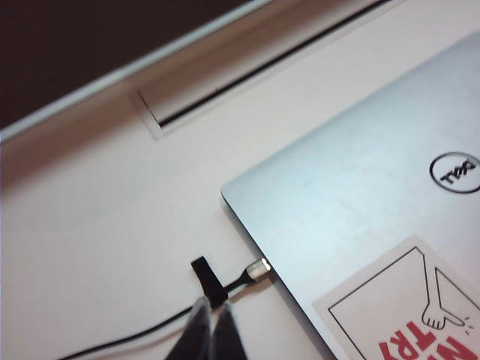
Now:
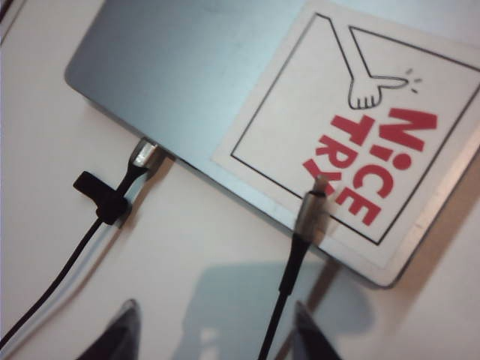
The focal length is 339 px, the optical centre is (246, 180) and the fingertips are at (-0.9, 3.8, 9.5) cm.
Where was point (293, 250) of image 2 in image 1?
out of view
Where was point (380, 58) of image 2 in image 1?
[450, 299]
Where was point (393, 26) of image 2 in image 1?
[464, 283]
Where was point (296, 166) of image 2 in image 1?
[374, 342]
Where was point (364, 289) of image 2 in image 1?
out of view
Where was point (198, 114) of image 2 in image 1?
[313, 267]
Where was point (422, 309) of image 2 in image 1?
out of view
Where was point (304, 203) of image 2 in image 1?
out of view
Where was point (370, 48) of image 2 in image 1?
[445, 288]
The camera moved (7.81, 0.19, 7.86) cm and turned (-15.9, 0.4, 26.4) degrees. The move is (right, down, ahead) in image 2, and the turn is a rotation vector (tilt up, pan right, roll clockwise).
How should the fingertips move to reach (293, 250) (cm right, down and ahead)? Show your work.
Same point in image 1: out of view, so can't triangulate
Estimated depth ≈ 13.6 cm
Right of the camera = (x − centre x) × depth / focal length = (293 − 246) × 13.6 / 339 = 1.9 cm
Down from the camera = (y − centre y) × depth / focal length = (250 − 180) × 13.6 / 339 = 2.8 cm
Offset = (right, down, depth) − fingertips = (1.9, 2.8, 13.6) − (-0.9, 3.8, 9.5) = (2.8, -1.0, 4.1) cm
Between the fingers? no
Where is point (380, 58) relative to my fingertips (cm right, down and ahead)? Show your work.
Same point in image 1: (450, 299)
Lens distortion: small
Corrected for the turn = (450, 299) rotated by (15.9, -0.4, -26.4) degrees = (453, 105)
Disparity in x = 453 − 380 = 73 px
Pixels from centre = 453 − 246 = 207 px
Depth = (focal length × move right − pixels from centre × move ahead) / disparity = (339 × 7.81 − 207 × 7.86) / 73 = (2647.59 − 1627.02) / 73 = 1020.57 / 73 = 14.0 cm
Right of the camera = (x − centre x) × depth / focal length = (380 − 246) × 14.0 / 339 = 5.5 cm
Down from the camera = (y − centre y) × depth / focal length = (58 − 180) × 14.0 / 339 = -5.0 cm
Offset = (right, down, depth) − fingertips = (5.5, -5.0, 14.0) − (-0.9, 3.8, 9.5) = (6.4, -8.8, 4.5) cm
Between the fingers? no
